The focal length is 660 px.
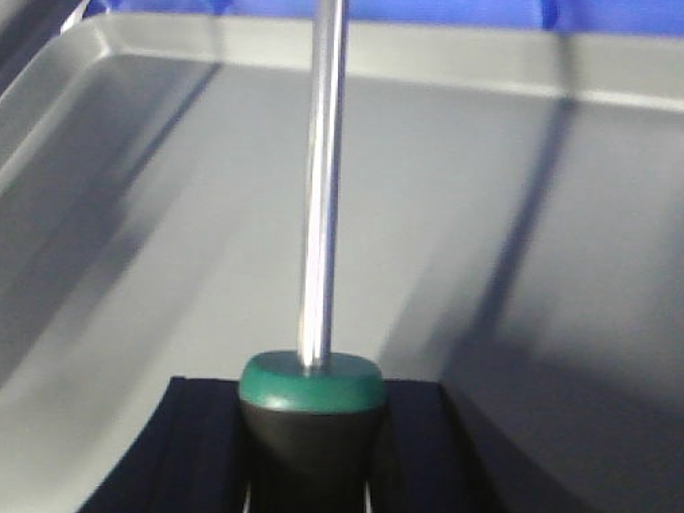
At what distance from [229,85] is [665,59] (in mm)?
152

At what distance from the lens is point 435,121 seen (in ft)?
0.70

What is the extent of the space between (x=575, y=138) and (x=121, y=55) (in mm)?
206

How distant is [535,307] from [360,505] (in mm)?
85

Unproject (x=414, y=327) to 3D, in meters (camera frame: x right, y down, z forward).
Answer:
(0.019, 0.019, 0.181)

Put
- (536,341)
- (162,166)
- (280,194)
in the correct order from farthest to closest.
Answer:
(162,166), (280,194), (536,341)

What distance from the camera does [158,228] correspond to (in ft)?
0.77

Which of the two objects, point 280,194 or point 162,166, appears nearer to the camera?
point 280,194

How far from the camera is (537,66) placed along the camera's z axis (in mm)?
200

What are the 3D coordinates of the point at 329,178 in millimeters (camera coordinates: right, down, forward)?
(-2, -13, 110)

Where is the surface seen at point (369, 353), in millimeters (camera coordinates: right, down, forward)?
(7, 26, 182)

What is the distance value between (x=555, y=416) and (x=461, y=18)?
121mm

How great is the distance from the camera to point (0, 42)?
35.2 cm

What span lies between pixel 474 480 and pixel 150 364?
0.14 meters

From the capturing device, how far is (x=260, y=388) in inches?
4.17

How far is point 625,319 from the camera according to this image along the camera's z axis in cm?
16.4

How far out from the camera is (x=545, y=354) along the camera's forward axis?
0.17 meters

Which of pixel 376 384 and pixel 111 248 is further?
pixel 111 248

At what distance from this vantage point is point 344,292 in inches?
7.65

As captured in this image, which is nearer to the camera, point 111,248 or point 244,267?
point 244,267

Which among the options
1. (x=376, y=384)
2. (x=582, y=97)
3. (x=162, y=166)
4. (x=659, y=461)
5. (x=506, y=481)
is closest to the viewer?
(x=506, y=481)

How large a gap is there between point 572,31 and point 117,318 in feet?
0.54

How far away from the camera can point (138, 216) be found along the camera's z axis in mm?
242
